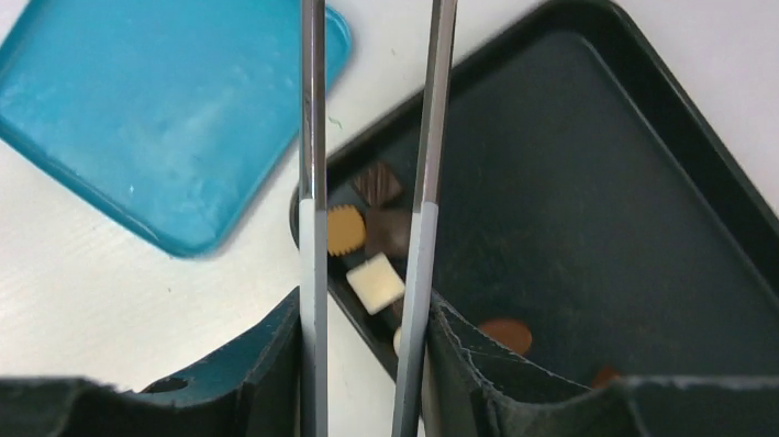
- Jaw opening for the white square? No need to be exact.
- 3 cm.
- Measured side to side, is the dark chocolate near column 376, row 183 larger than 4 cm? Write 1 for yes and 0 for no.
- 0
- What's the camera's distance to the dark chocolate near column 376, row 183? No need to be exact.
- 29 cm.
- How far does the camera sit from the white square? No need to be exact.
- 29 cm.
